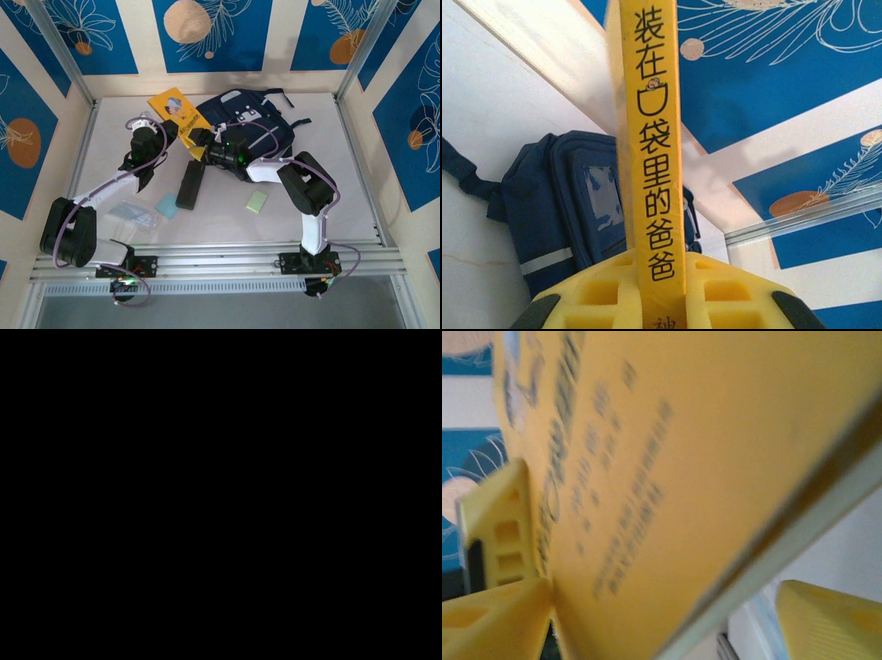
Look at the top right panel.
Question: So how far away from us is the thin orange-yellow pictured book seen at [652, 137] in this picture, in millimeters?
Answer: 62 mm

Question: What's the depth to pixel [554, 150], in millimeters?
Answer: 293 mm

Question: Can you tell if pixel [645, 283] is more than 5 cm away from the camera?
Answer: yes

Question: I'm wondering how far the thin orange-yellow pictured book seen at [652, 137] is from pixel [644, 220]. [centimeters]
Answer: 2.0 cm

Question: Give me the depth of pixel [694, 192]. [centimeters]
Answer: 69.9 cm

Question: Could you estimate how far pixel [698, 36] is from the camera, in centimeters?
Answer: 39.0 cm

